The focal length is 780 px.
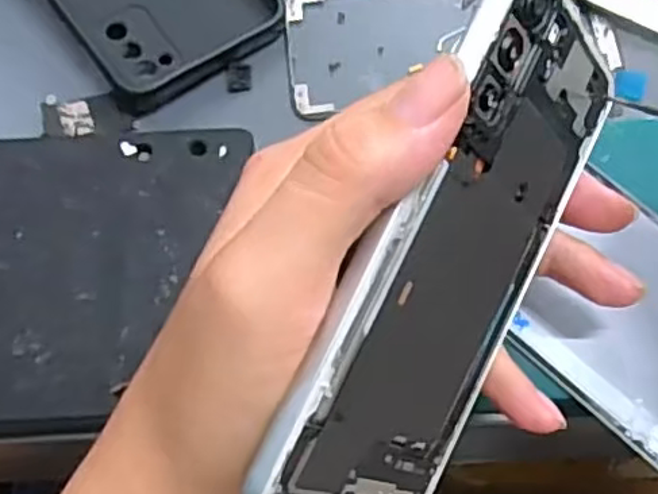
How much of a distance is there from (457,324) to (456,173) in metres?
0.046

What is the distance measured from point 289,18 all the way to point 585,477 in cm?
73.7

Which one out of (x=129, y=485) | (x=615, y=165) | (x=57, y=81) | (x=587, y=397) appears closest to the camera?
(x=129, y=485)

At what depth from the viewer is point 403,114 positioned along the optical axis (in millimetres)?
175

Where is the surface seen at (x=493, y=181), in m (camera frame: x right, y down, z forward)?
(0.045, -0.017, 0.205)

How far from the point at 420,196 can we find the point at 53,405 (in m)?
0.155

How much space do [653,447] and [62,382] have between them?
7.69 inches

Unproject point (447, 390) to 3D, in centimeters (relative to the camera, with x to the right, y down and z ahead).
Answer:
(3.5, 4.1, 22.0)

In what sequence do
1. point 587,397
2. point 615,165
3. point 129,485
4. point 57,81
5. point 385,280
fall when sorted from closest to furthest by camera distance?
point 385,280 → point 129,485 → point 587,397 → point 615,165 → point 57,81

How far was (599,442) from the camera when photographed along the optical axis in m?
0.835

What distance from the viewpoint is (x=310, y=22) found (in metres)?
0.344

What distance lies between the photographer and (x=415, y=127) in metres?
0.173

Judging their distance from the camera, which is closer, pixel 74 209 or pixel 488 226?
pixel 488 226

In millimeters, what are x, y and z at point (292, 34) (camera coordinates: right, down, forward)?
(-14, -91, 341)

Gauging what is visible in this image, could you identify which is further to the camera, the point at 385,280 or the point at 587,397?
the point at 587,397

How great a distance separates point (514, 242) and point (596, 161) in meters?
0.085

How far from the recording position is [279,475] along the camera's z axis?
0.181 m

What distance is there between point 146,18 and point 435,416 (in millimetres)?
215

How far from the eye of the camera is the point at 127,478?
0.688 feet

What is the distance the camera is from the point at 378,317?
0.618ft

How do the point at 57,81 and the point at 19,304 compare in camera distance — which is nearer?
the point at 19,304

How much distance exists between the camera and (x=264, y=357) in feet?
0.588

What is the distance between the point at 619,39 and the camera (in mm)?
324
